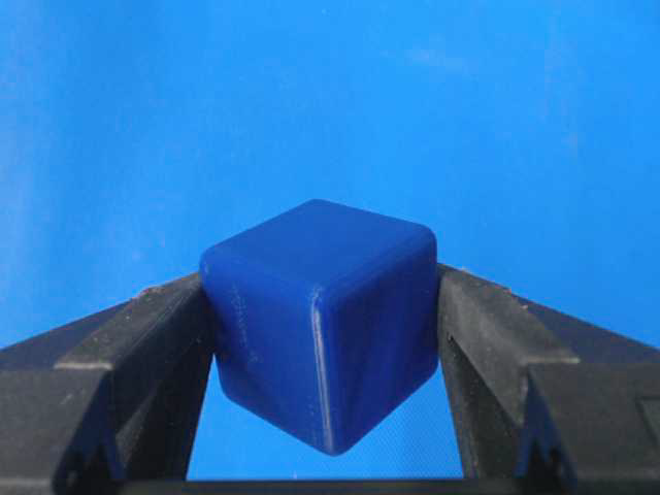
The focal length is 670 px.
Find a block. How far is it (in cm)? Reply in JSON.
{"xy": [325, 320], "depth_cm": 11.5}
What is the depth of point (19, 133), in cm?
26.7
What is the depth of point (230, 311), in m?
0.13
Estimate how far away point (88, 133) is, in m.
0.27
